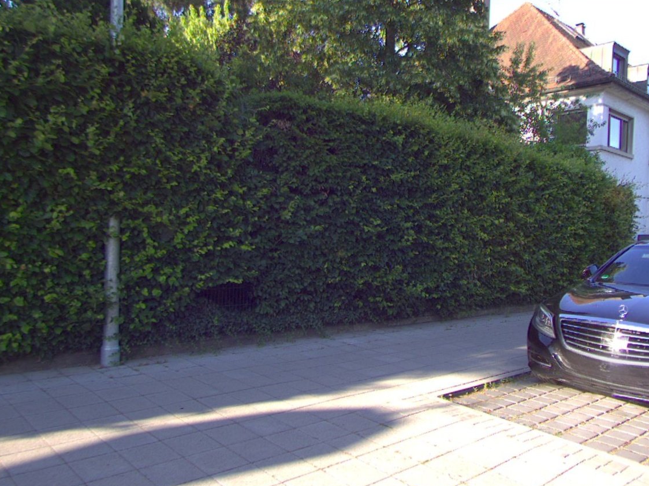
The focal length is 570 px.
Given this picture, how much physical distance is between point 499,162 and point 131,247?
20.8ft

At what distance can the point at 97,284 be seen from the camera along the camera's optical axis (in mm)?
5365

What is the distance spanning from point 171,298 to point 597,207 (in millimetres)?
9883

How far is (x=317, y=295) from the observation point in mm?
7387

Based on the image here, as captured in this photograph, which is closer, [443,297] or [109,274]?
[109,274]

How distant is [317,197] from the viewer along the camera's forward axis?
712 cm

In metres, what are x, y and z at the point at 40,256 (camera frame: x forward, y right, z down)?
(4.99, -2.52, 0.12)

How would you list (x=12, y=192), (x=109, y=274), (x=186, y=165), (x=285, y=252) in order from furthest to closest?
(x=285, y=252) → (x=186, y=165) → (x=109, y=274) → (x=12, y=192)

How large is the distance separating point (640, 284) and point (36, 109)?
577 cm

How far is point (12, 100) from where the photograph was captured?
4665 mm

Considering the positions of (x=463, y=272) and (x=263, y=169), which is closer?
(x=263, y=169)

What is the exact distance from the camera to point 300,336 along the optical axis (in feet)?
23.2

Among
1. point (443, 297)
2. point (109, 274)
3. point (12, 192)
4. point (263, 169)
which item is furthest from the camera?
point (443, 297)

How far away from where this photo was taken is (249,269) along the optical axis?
21.3 feet

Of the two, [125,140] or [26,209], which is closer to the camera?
[26,209]

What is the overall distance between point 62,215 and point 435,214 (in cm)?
524

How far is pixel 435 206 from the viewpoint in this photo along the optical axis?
27.5 ft

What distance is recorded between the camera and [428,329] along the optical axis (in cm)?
811

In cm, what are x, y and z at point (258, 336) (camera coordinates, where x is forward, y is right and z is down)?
(682, -79, 108)

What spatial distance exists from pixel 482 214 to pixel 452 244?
0.82 meters

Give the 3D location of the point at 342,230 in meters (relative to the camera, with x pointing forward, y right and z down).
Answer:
(7.36, 0.22, -0.15)

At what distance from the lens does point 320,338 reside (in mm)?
7048

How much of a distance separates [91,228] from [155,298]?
3.06ft
